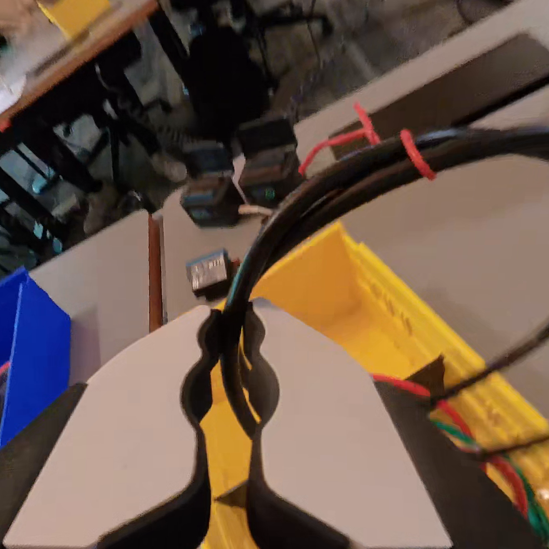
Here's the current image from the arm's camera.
<question>How much distance separates the camera from pixel (70, 320)?</question>
<answer>64.5cm.</answer>
<question>How far away does pixel (452, 144) sit from the point where this was shot?</question>
<answer>11.2cm.</answer>
<question>Compute the norm of the vector from pixel (415, 458) to pixel (452, 144).</question>
<answer>7.2cm.</answer>
<question>How much is the distance from pixel (266, 495) to pixel (70, 320)?</question>
<answer>65.9cm.</answer>
<question>depth check: pixel (266, 495) vs pixel (144, 8), which is farther</question>
<answer>Pixel (144, 8).</answer>
<question>From where this photo was taken, how far away is pixel (415, 458)?</question>
<answer>7.6cm.</answer>
